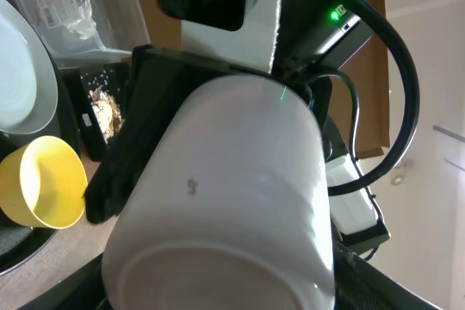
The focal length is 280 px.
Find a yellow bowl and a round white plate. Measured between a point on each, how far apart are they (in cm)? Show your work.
Yellow bowl: pixel (40, 182), depth ≈ 38.4 cm
Round white plate: pixel (4, 83), depth ≈ 36.1 cm
Gap across the image ≈ 13.5 cm
Depth gap = 38.4 − 36.1 = 2.3 cm
Distance = √(gap across the image² + depth gap²) = √(13.5² + 2.3²) = 13.7 cm
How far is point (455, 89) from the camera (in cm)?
221.6
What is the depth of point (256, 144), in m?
0.088
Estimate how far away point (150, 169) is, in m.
0.085
